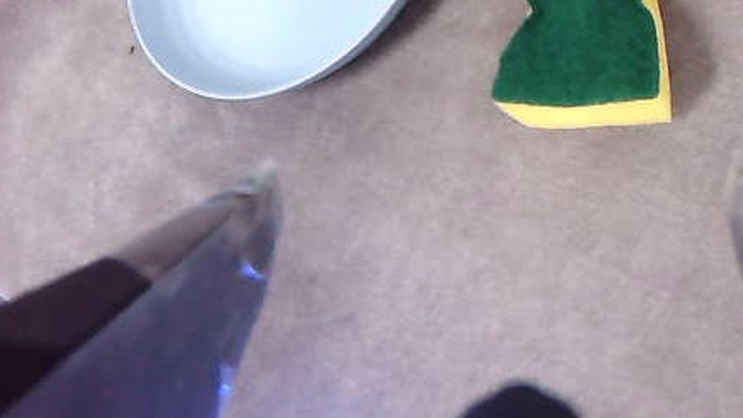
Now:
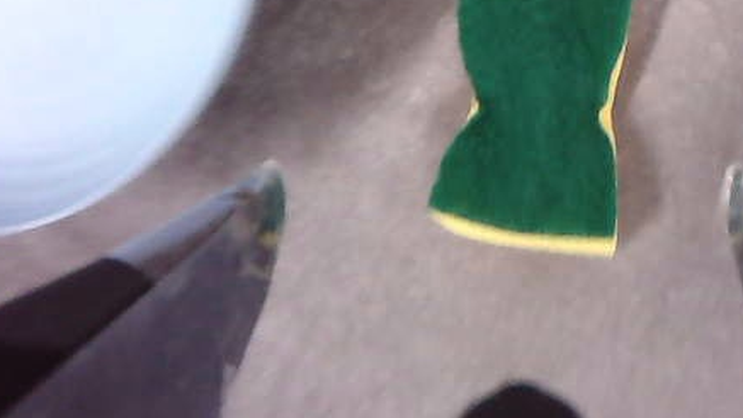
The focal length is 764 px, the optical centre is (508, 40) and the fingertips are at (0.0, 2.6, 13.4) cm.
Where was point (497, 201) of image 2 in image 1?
[549, 82]
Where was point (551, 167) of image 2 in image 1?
[593, 41]
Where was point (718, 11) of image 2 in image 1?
out of view
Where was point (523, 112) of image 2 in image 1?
[566, 0]
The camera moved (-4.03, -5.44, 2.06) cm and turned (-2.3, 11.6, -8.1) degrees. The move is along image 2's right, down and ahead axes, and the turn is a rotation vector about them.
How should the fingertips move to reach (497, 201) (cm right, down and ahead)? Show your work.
Same point in image 1: (549, 82)
Lens distortion: small
Corrected for the turn = (549, 82) rotated by (2.3, -11.6, 8.1) degrees = (390, 46)
Disparity in y = 46 − 201 = -155 px
Pixels from centre = 46 − 40 = 6 px
Depth = (focal length × move down − pixels from centre × move ahead) / disparity = (764 × (-5.44) − 6 × 2.06) / (-155) = (-4156.16 − 12.36) / (-155) = -4168.52 / (-155) = 26.9 cm
Right of the camera = (x − centre x) × depth / focal length = (497 − 508) × 26.9 / 764 = -0.4 cm
Down from the camera = (y − centre y) × depth / focal length = (201 − 40) × 26.9 / 764 = 5.7 cm
From the fingertips = (right, down, depth) − fingertips = (-0.4, 5.7, 26.9) − (0.0, 2.6, 13.4) = (-0.4, 3.1, 13.5) cm
Would closing now pinch that exact spot? no
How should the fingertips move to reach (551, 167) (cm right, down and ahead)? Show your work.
Same point in image 1: (593, 41)
Lens distortion: small
Corrected for the turn = (593, 41) rotated by (2.3, -11.6, 8.1) degrees = (439, 11)
Disparity in y = 11 − 167 = -156 px
Pixels from centre = 11 − 40 = -29 px
Depth = (focal length × move down − pixels from centre × move ahead) / disparity = (764 × (-5.44) − (-29) × 2.06) / (-156) = (-4156.16 − (-59.74)) / (-156) = -4096.42 / (-156) = 26.3 cm
Right of the camera = (x − centre x) × depth / focal length = (551 − 508) × 26.3 / 764 = 1.5 cm
Down from the camera = (y − centre y) × depth / focal length = (167 − 40) × 26.3 / 764 = 4.4 cm
From the fingertips = (right, down, depth) − fingertips = (1.5, 4.4, 26.3) − (0.0, 2.6, 13.4) = (1.5, 1.8, 12.9) cm
Would closing now pinch that exact spot? no
